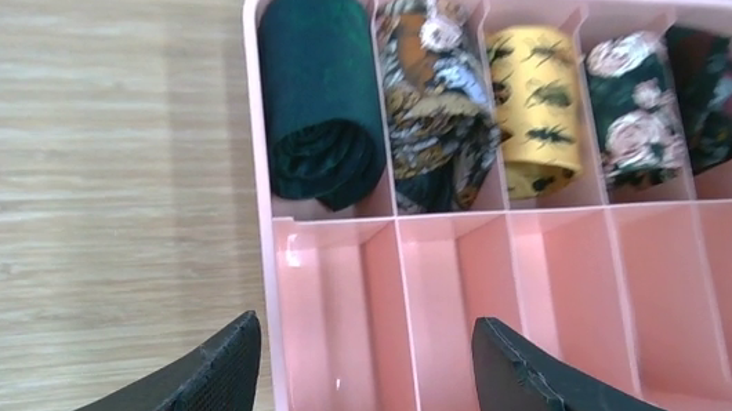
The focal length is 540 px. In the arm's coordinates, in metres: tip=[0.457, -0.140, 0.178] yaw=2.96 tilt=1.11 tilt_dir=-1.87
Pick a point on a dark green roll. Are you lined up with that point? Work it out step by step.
Dark green roll: pixel (312, 139)
Where the gripper would land if lowered straight down: (302, 354)
Offset right in the image ≈ -0.003 m
Offset up in the image ≈ 0.110 m
Image right, in the arm's axes = (cos(yaw), sin(yaw)) = (cos(2.96), sin(2.96)) = (-0.984, 0.181)
Image up, in the arm's axes = (-sin(yaw), cos(yaw)) = (-0.181, -0.984)
Move = offset right · image right + offset up · image up = -0.003 · (-0.984, 0.181) + 0.110 · (-0.181, -0.984) = (-0.017, -0.109) m
New position = tip + move = (0.457, -0.140) + (-0.017, -0.109) = (0.440, -0.249) m
Length of the move = √((-0.017)² + (-0.109)²) = 0.110 m
Lined up (within 0.02 m)? 0.110 ≥ 0.02, so no
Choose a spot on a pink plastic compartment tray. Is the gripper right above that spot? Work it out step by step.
Pink plastic compartment tray: pixel (677, 288)
Where the gripper would land if lowered straight down: (302, 354)
Offset right in the image ≈ 0.217 m
Offset up in the image ≈ 0.039 m
Image right, in the arm's axes = (cos(yaw), sin(yaw)) = (cos(2.96), sin(2.96)) = (-0.984, 0.181)
Image up, in the arm's axes = (-sin(yaw), cos(yaw)) = (-0.181, -0.984)
Move = offset right · image right + offset up · image up = 0.217 · (-0.984, 0.181) + 0.039 · (-0.181, -0.984) = (-0.221, 0.001) m
New position = tip + move = (0.457, -0.140) + (-0.221, 0.001) = (0.236, -0.139) m
Length of the move = √((-0.221)² + 0.001²) = 0.221 m
Lined up (within 0.02 m)? 0.221 ≥ 0.02, so no
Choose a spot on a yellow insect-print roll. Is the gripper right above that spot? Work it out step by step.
Yellow insect-print roll: pixel (533, 64)
Where the gripper would land if lowered straight down: (302, 354)
Offset right in the image ≈ 0.103 m
Offset up in the image ≈ 0.144 m
Image right, in the arm's axes = (cos(yaw), sin(yaw)) = (cos(2.96), sin(2.96)) = (-0.984, 0.181)
Image up, in the arm's axes = (-sin(yaw), cos(yaw)) = (-0.181, -0.984)
Move = offset right · image right + offset up · image up = 0.103 · (-0.984, 0.181) + 0.144 · (-0.181, -0.984) = (-0.127, -0.123) m
New position = tip + move = (0.457, -0.140) + (-0.127, -0.123) = (0.330, -0.263) m
Length of the move = √((-0.127)² + (-0.123)²) = 0.177 m
Lined up (within 0.02 m)? 0.177 ≥ 0.02, so no
